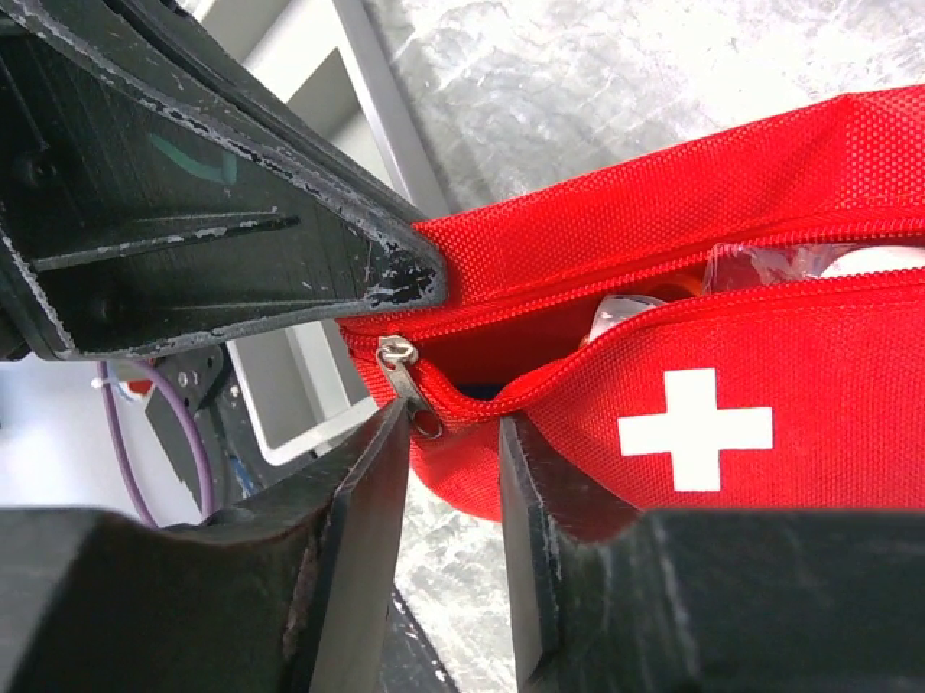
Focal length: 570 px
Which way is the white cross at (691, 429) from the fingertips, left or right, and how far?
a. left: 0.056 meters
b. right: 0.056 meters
b. right: 0.056 meters
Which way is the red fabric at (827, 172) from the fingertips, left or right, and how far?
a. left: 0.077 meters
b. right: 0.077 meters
b. right: 0.077 meters
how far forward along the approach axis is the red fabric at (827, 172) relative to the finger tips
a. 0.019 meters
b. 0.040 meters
a. 0.019 meters
